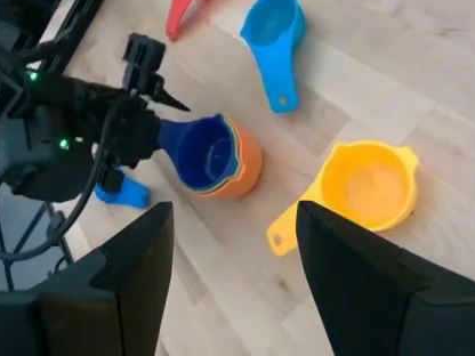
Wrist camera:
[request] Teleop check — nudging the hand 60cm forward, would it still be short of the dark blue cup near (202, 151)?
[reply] no
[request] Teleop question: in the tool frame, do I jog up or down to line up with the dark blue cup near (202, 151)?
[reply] down
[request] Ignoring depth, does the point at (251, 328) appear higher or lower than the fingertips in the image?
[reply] lower
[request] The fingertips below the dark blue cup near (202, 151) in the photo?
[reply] yes
